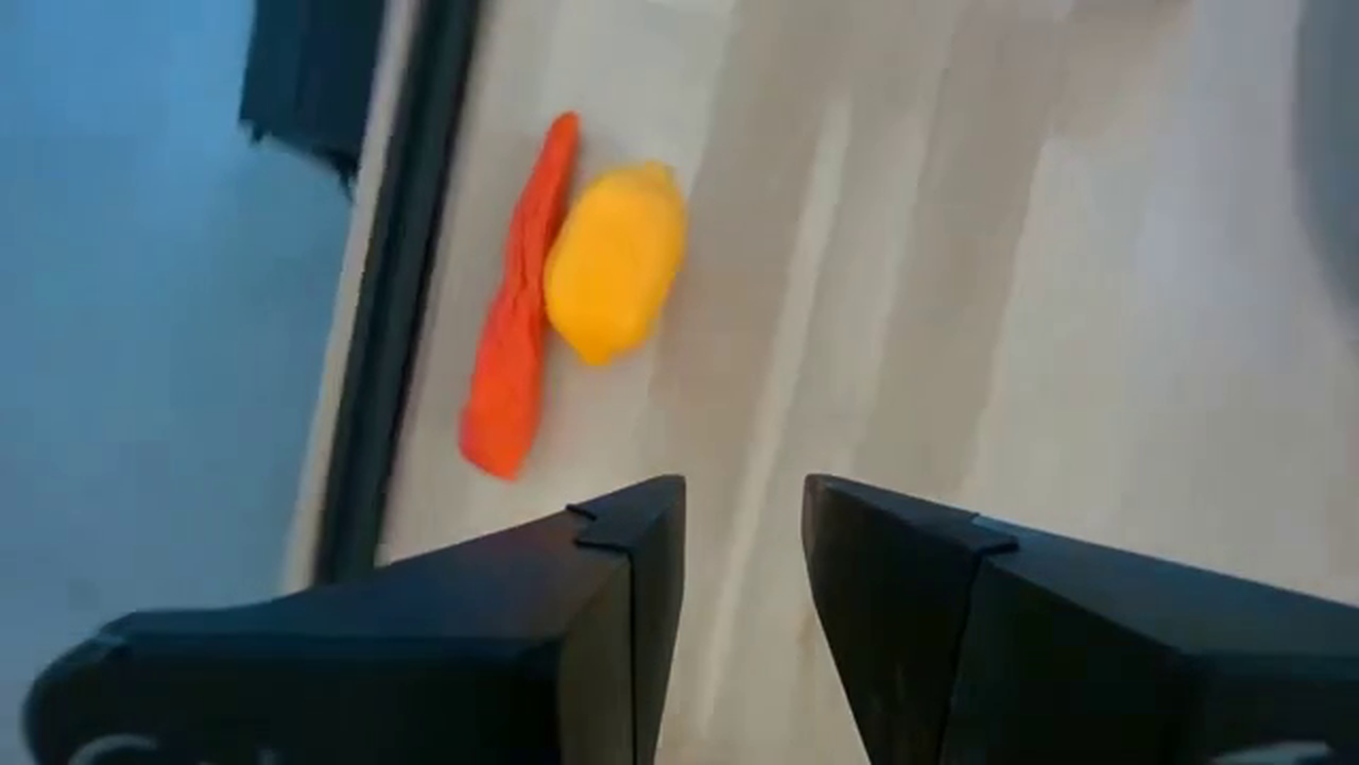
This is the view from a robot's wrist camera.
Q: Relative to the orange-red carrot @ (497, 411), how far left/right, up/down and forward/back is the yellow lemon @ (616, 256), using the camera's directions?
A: Right by 47 mm, up by 57 mm, back by 13 mm
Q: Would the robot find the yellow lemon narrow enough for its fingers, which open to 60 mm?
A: Yep
